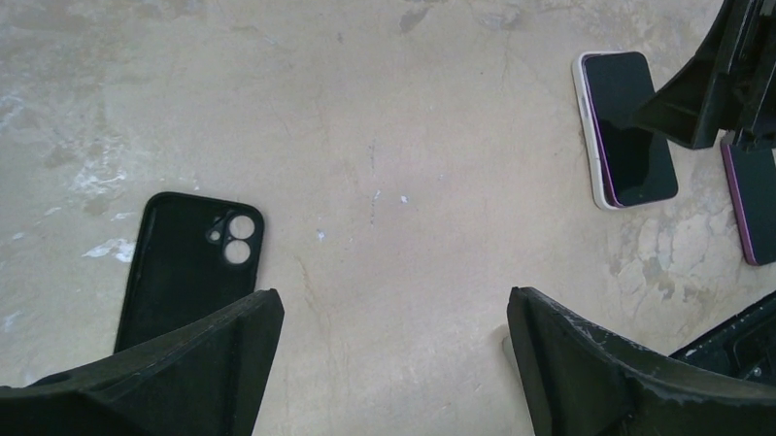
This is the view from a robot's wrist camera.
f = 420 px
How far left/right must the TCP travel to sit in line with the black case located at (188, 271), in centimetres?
Roughly 14.6 centimetres left.

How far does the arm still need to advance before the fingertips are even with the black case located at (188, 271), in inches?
3.3 inches forward.

